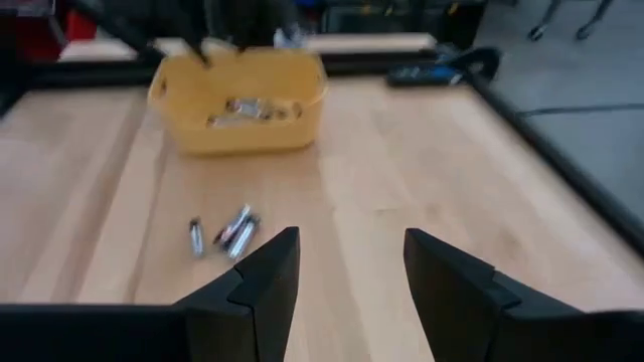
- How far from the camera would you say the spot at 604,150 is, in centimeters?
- About 188cm
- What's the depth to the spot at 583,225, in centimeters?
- About 35cm
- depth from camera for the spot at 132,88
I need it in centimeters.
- About 52cm
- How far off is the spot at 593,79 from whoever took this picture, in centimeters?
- About 254cm
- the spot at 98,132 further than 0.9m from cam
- No
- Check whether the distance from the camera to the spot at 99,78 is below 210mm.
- No
